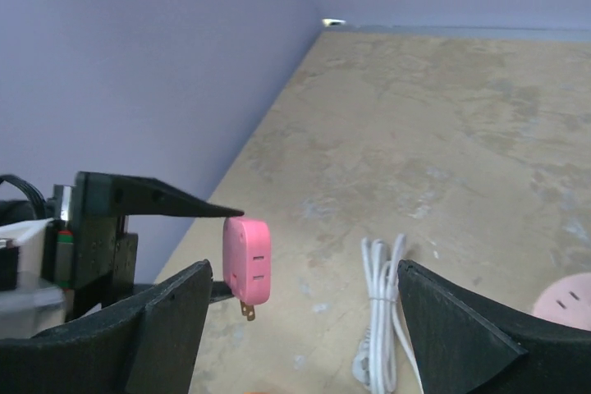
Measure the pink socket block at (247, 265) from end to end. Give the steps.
Physical span ≈ 5.7 cm
Edge pixels: (247, 218), (247, 304)
Span in the image = 304 - 218 = 86 px
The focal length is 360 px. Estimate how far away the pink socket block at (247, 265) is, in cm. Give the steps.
Distance from the camera = focal length · physical span / span in the image = 360 · 5.7 / 86 = 23.9 cm
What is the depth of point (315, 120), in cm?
62.0
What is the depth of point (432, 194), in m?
0.45
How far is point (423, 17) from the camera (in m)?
0.59
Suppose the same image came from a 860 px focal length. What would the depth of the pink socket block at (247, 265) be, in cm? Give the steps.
Distance from the camera = focal length · physical span / span in the image = 860 · 5.7 / 86 = 57.0 cm
